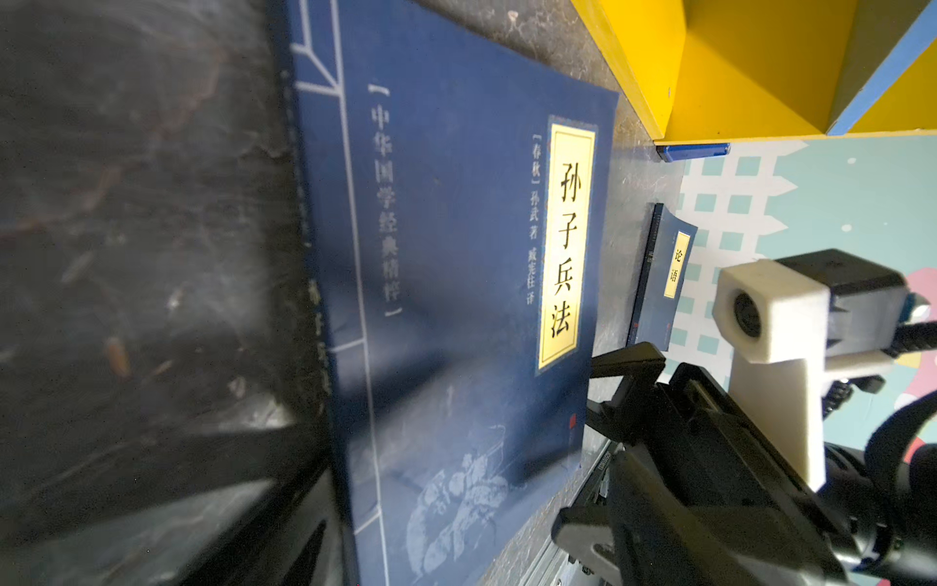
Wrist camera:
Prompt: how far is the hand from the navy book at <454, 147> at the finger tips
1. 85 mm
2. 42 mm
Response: 1

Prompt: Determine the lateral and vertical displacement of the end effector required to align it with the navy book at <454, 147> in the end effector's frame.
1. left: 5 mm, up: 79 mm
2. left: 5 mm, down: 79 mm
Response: 1

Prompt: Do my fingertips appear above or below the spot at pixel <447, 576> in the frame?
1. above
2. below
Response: 1

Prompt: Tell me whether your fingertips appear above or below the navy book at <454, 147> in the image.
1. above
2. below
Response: 2

